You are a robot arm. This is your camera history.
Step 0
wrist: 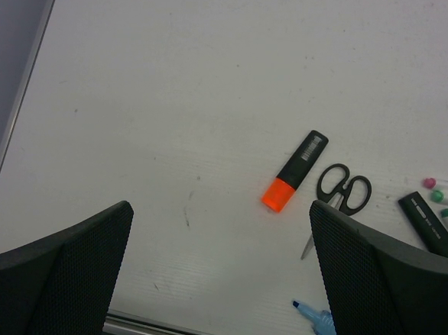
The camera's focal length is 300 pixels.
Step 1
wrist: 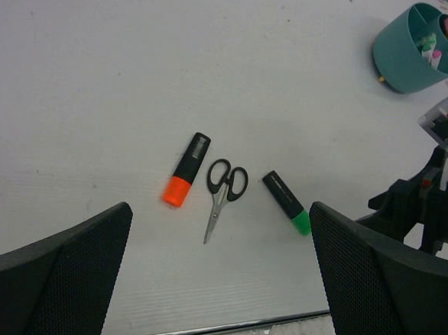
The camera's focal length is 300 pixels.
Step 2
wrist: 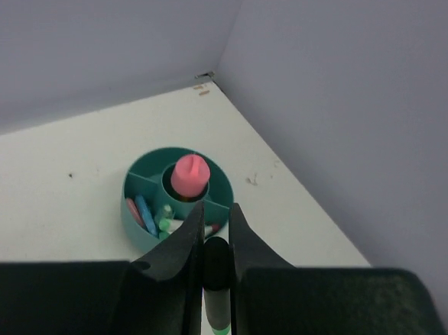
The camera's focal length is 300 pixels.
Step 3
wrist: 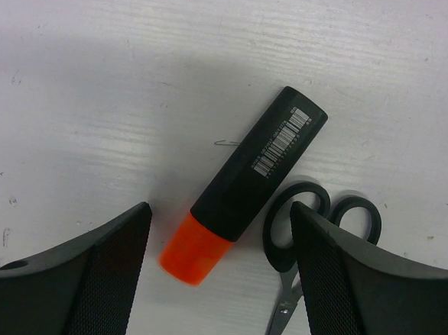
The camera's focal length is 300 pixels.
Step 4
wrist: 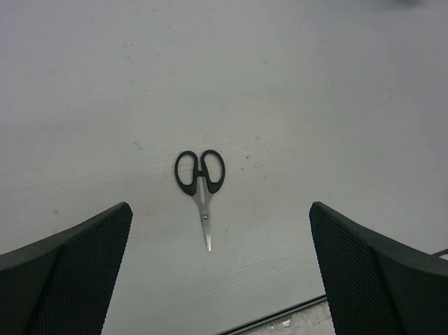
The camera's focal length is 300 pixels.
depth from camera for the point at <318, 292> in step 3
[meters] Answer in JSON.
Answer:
{"estimate_m": 0.103}
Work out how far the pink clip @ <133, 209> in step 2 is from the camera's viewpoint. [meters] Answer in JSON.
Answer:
{"estimate_m": 0.386}
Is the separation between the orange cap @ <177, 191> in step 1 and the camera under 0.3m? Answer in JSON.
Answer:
{"estimate": false}
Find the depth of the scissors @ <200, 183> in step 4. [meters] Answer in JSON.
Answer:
{"estimate_m": 0.346}
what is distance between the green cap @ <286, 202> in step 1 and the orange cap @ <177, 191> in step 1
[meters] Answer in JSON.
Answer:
{"estimate_m": 0.158}
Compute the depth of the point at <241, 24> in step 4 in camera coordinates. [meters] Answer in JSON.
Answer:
{"estimate_m": 0.394}
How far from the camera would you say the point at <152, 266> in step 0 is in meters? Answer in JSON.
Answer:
{"estimate_m": 0.346}
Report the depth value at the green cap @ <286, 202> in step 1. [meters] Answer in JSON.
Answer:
{"estimate_m": 0.426}
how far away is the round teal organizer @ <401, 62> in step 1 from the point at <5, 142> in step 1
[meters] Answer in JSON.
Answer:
{"estimate_m": 0.619}
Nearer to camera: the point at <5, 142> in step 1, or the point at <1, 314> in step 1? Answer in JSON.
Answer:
{"estimate": "point at <1, 314> in step 1"}
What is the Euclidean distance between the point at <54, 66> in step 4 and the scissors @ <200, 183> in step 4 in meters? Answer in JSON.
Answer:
{"estimate_m": 0.206}
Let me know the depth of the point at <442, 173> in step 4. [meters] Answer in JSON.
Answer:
{"estimate_m": 0.434}
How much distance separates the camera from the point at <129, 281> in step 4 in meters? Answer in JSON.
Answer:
{"estimate_m": 0.313}
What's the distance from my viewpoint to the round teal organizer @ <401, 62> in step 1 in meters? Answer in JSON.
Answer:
{"estimate_m": 0.532}
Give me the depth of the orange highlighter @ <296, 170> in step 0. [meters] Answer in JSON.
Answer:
{"estimate_m": 0.334}
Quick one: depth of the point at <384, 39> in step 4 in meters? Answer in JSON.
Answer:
{"estimate_m": 0.449}
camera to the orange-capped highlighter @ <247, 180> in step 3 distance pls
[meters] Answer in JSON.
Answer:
{"estimate_m": 0.131}
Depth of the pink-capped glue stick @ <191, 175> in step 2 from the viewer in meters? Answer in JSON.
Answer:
{"estimate_m": 0.342}
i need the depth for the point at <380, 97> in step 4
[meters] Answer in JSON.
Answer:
{"estimate_m": 0.429}
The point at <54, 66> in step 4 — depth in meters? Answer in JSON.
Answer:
{"estimate_m": 0.332}
